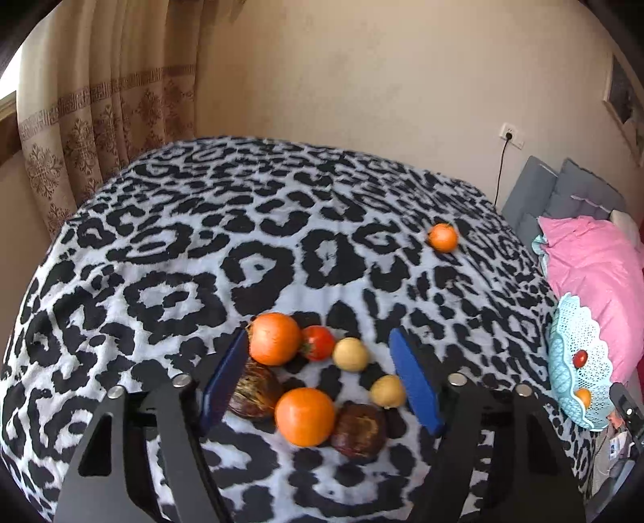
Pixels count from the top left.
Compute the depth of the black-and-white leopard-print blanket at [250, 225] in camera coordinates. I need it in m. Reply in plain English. From the lens, the black-and-white leopard-print blanket at [250, 225] is about 0.257 metres away.
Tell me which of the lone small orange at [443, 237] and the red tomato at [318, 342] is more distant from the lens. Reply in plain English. Between the lone small orange at [443, 237] and the red tomato at [318, 342], the more distant from the lens is the lone small orange.
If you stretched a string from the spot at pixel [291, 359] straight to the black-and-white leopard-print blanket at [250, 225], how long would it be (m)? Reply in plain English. Straight-line distance, the spot at pixel [291, 359] to the black-and-white leopard-print blanket at [250, 225]: 0.153 metres.
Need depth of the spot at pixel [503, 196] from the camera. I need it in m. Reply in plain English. From the look of it, the spot at pixel [503, 196] is 1.078 metres from the camera.
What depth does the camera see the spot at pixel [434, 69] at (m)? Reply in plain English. Relative to the camera, the spot at pixel [434, 69] sits at a depth of 0.721 metres.
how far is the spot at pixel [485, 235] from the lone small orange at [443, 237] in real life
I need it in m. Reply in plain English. Going straight from the lone small orange at [443, 237] to the spot at pixel [485, 235] covers 0.150 metres.
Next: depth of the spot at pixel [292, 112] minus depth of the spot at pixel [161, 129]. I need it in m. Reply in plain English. The distance from the camera to the spot at pixel [292, 112] exceeds that to the spot at pixel [161, 129] by 0.290 metres.
